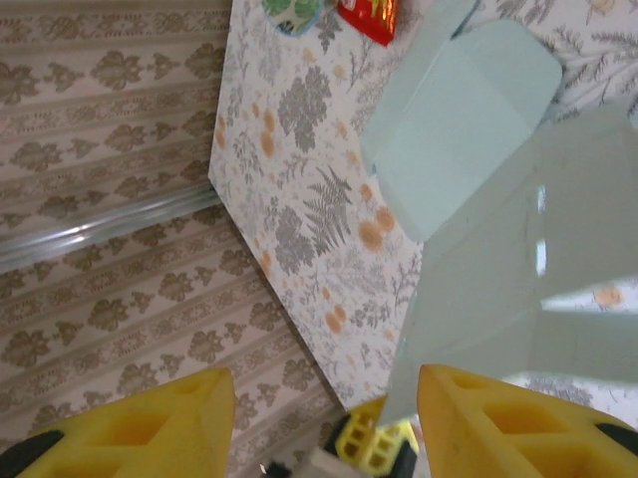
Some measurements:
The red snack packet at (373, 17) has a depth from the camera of 338 millimetres.
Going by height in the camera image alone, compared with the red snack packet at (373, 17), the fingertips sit lower.
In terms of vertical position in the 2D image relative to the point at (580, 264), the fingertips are further down.
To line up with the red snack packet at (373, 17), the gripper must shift right.
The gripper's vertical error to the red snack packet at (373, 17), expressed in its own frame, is 104 millimetres up.
